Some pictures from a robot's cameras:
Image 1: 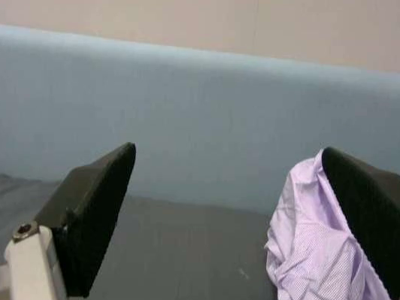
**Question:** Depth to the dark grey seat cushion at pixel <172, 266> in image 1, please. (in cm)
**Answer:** 53.0 centimetres

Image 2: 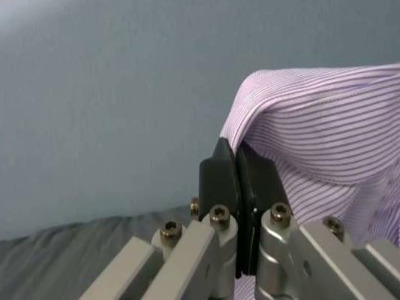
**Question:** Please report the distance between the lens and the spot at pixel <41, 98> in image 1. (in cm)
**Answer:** 80.1 centimetres

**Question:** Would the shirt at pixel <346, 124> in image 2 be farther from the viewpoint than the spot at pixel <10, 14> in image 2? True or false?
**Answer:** false

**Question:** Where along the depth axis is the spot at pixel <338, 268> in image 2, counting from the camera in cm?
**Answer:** 6.4 centimetres

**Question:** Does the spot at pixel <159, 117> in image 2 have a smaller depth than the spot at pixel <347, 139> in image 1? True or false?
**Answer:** true

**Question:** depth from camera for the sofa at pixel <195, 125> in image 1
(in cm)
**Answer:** 77.5 centimetres

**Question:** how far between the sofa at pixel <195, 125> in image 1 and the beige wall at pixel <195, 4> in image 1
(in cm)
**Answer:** 27.6 centimetres

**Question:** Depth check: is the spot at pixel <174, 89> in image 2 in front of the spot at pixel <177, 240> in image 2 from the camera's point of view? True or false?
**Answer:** false

